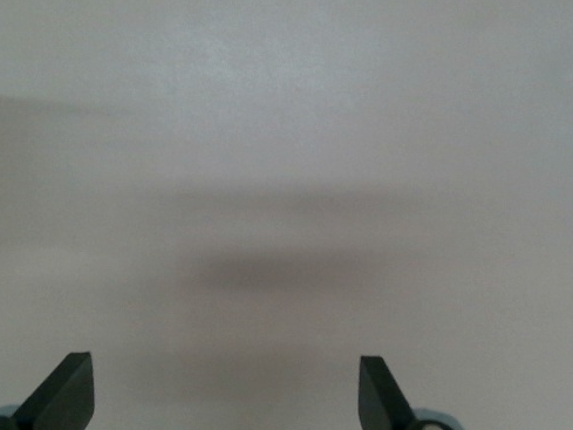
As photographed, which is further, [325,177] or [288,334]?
[288,334]

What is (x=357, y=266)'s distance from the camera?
56.0 cm

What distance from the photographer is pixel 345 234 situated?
0.552m

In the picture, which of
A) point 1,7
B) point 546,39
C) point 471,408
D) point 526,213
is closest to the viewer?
point 1,7

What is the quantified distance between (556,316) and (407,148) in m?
0.291

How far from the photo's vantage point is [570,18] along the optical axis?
1.688 ft

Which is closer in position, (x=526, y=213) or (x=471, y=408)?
(x=526, y=213)

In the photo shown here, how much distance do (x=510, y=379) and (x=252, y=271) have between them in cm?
36.2

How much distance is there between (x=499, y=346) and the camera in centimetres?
59.2

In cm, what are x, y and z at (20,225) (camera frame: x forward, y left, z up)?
(52.7, 32.0, -1.3)

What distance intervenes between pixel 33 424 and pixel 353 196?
460 mm

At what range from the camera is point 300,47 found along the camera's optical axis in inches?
19.85

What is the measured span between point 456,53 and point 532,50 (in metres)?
0.087

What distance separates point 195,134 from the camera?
51.7 cm

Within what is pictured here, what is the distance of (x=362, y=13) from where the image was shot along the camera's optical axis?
1.642 ft

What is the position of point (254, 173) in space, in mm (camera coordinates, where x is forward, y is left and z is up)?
(530, 37, 48)

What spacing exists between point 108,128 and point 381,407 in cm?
47.5

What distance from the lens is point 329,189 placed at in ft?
1.768

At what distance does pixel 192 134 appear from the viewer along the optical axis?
517 mm

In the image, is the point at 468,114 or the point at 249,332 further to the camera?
the point at 249,332

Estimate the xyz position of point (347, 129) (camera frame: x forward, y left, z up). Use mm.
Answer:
(526, -70, 99)

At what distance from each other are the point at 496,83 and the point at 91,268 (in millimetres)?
524

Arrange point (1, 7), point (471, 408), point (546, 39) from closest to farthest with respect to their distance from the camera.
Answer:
point (1, 7)
point (546, 39)
point (471, 408)
